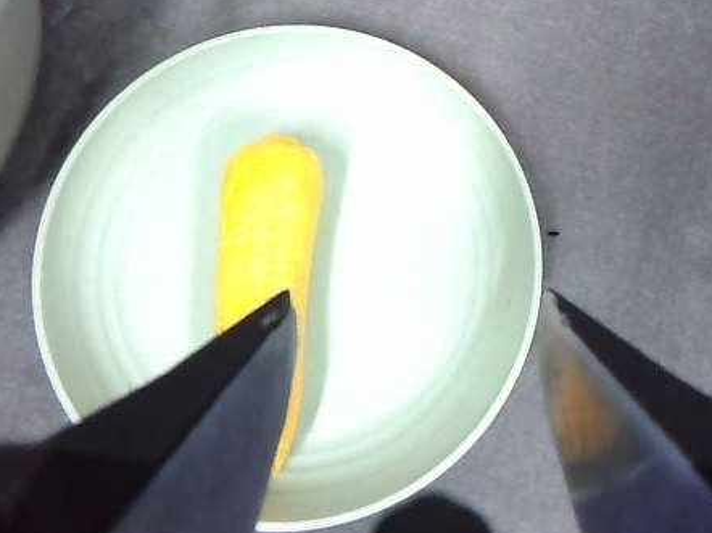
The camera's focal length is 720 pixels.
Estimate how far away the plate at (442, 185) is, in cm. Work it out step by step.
Actual size: about 20.4 cm
Opposite edges: (81, 137), (508, 396)
Size in the image = sqrt((508 - 81)^2 + (396 - 137)^2) = 499 px
Distance from the camera = focal length * actual size / size in the image = 720 * 20.4 / 499 = 29.4 cm
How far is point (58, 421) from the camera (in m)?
0.30
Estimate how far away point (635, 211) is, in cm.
33.3
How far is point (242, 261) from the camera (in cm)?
27.8
